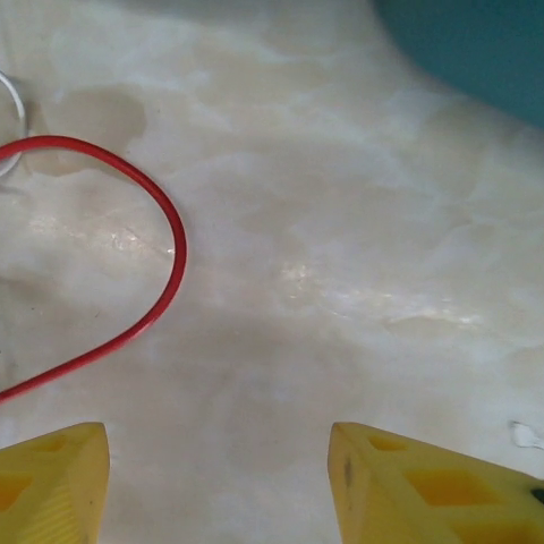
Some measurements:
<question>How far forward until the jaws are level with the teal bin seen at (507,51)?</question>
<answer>About 3.5 centimetres.</answer>
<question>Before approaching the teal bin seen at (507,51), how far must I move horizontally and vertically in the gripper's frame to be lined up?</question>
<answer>6.1 centimetres to the right, 7.5 centimetres up.</answer>
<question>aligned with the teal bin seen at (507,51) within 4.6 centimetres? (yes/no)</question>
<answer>No.</answer>
